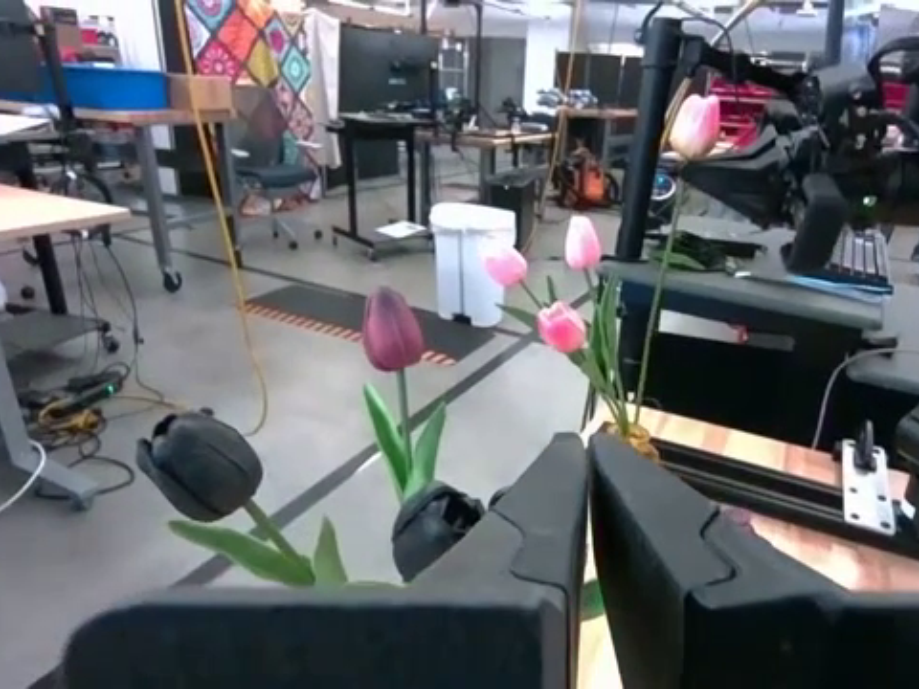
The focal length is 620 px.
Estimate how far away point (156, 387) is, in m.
2.623
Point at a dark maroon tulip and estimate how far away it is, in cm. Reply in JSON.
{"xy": [393, 337], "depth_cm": 33.6}
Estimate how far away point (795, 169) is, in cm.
45.2
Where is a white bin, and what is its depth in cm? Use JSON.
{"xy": [470, 226], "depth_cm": 324.6}
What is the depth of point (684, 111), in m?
0.462
